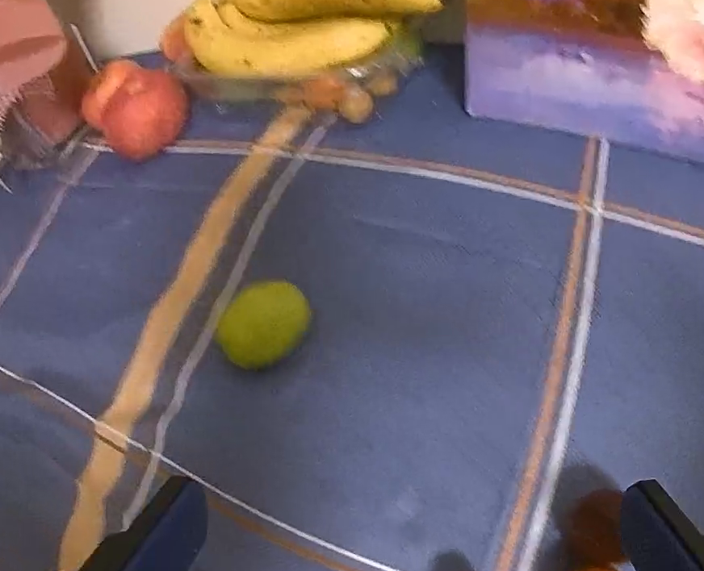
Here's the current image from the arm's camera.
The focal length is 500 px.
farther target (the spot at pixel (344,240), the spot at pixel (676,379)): the spot at pixel (344,240)
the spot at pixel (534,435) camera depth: 21.3 centimetres
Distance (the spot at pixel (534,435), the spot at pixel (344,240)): 15.6 centimetres
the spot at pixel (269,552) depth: 21.2 centimetres
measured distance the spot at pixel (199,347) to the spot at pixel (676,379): 26.3 centimetres
